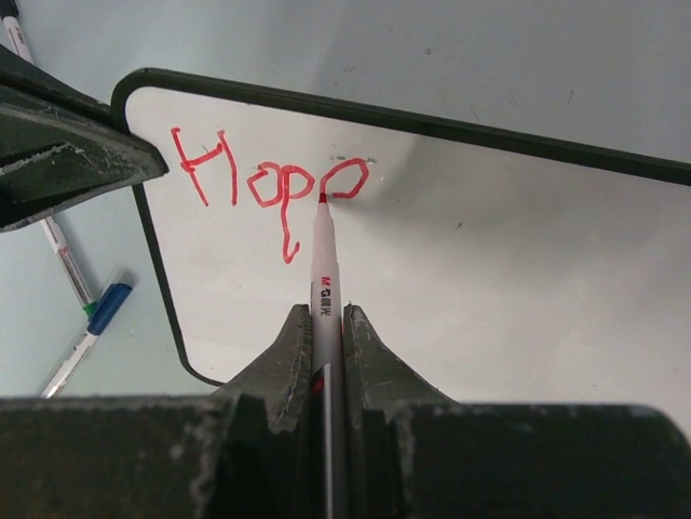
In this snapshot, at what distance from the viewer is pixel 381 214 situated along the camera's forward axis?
18.2cm

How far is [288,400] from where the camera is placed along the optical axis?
0.07 m

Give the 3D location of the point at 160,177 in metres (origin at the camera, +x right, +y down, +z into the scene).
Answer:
(-0.080, -0.035, 0.197)

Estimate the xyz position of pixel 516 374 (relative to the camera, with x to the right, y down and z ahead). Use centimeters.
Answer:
(8.5, 5.7, 23.2)

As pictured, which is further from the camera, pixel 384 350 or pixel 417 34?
pixel 417 34

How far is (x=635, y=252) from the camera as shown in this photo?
171 millimetres

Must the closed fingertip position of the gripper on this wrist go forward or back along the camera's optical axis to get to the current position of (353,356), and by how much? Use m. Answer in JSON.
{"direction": "back", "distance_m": 0.051}

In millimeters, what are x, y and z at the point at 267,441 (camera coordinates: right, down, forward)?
(-7, 16, 42)

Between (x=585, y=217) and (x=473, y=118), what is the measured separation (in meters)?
0.19

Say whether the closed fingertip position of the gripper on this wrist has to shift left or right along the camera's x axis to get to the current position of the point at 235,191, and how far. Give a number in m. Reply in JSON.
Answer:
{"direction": "left", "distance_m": 0.041}

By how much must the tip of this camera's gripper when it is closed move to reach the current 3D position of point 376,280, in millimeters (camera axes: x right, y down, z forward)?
(18, -8, 59)

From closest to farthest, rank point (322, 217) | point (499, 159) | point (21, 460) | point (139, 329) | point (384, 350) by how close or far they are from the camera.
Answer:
1. point (21, 460)
2. point (384, 350)
3. point (499, 159)
4. point (322, 217)
5. point (139, 329)

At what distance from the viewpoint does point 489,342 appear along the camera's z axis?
0.22m

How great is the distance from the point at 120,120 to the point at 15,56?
0.162 feet

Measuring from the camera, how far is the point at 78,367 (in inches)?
13.29

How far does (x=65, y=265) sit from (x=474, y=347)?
0.30m

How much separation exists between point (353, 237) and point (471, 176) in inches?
2.14

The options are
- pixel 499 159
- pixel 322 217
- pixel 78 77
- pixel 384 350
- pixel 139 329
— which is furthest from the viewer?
pixel 78 77

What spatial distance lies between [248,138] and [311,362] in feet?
0.35

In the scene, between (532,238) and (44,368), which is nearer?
(532,238)

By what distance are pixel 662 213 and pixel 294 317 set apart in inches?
5.08

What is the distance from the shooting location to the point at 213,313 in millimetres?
254

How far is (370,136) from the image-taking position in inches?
6.33

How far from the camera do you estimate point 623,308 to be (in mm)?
190

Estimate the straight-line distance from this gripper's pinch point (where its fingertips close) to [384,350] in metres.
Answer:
0.05

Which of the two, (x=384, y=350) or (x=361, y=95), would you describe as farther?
(x=361, y=95)

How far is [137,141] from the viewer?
183mm
